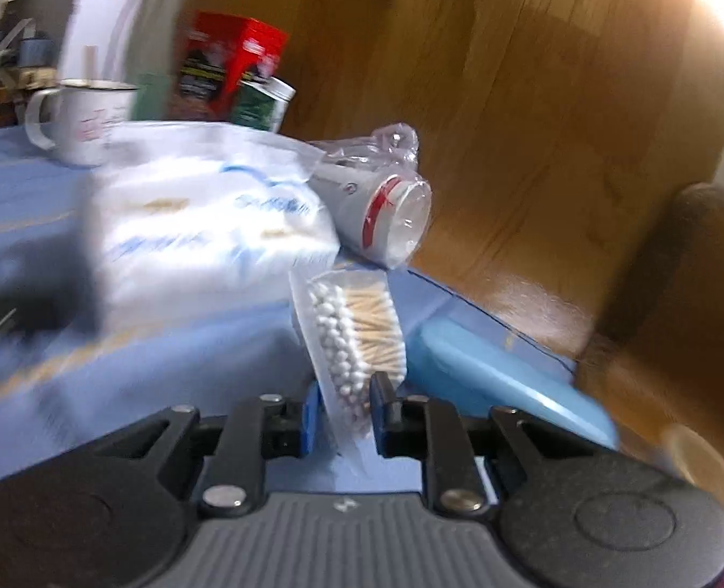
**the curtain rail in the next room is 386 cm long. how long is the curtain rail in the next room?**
386 cm

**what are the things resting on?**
they're on a surface covered with a blue cloth.

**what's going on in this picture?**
a black gripper is at a pack of cotton swabs on a blue cloth, with a white plastic pack, a mug, a blue case and other items around it.

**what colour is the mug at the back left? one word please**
white

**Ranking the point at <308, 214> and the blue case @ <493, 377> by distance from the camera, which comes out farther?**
the point at <308, 214>

